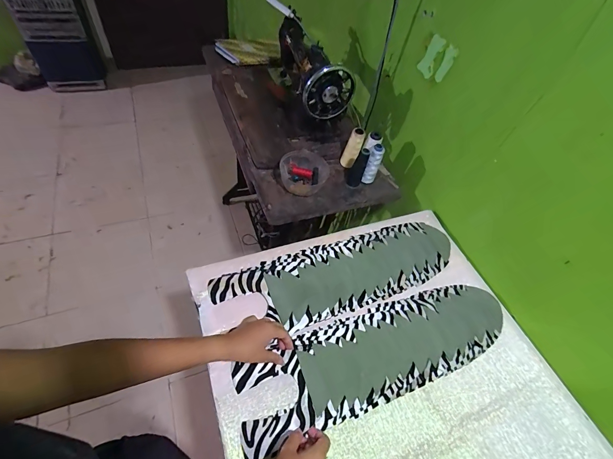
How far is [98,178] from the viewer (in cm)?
156.6

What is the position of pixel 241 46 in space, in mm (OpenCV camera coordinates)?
(-232, -648, 1072)

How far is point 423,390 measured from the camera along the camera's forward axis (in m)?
0.533

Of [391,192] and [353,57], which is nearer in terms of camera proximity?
[391,192]

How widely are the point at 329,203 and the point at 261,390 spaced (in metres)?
0.448

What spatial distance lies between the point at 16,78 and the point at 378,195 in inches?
82.83

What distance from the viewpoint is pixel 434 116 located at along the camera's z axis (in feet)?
2.519

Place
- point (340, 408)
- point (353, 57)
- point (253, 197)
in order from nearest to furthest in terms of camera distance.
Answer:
point (340, 408) → point (353, 57) → point (253, 197)

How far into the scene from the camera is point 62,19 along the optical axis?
55.28 inches

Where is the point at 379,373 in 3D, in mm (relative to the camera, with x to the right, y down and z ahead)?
(129, 253, 530)

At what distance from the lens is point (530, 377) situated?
571 mm

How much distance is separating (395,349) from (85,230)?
1426 mm

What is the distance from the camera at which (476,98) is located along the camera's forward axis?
2.139 ft

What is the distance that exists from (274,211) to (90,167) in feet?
4.498

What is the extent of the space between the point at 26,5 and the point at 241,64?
1.123 m

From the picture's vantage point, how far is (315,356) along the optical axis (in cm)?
53.2

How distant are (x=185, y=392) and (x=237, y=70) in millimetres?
1169

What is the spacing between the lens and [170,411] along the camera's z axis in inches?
42.72

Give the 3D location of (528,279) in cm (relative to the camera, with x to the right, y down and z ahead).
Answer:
(43.0, 9.7, 58.6)

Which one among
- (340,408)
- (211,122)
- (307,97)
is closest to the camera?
(340,408)

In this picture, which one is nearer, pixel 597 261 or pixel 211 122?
pixel 597 261

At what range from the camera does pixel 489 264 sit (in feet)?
2.055

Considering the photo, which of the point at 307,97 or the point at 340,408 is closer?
the point at 340,408
